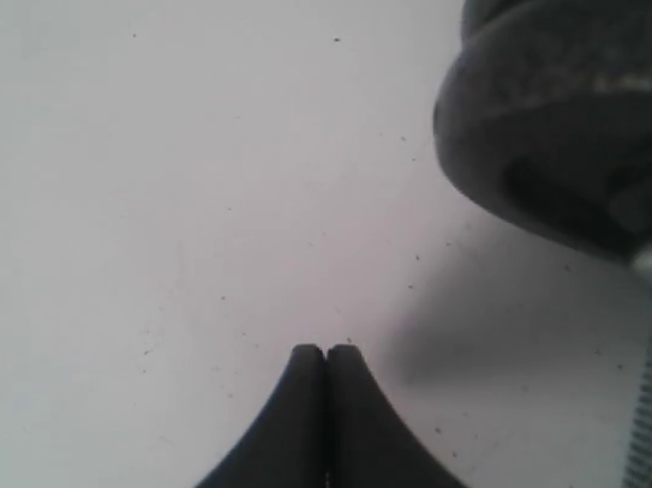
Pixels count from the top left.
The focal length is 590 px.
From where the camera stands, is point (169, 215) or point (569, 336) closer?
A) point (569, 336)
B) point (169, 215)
A) point (569, 336)
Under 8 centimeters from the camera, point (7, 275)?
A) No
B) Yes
A) No
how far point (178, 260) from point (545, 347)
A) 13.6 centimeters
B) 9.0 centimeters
B) 9.0 centimeters
